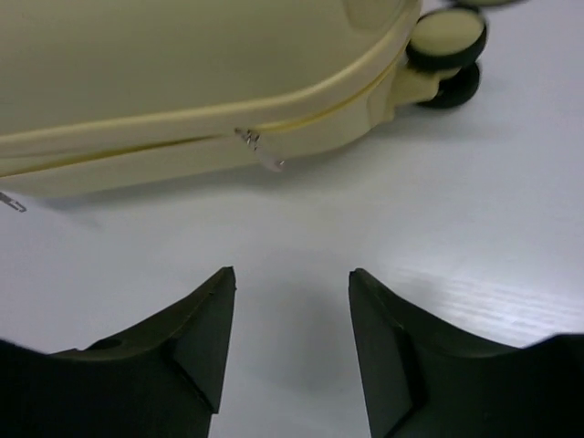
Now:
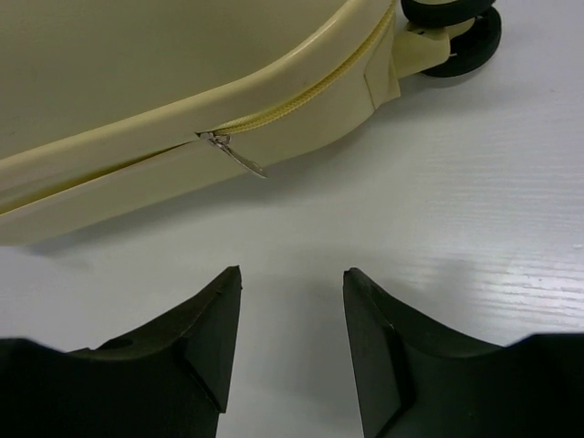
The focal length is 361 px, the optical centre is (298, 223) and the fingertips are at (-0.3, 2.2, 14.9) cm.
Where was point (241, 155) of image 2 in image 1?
[267, 149]
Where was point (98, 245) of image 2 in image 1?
[109, 209]
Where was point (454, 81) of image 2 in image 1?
[437, 114]
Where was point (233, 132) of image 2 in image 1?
[264, 132]
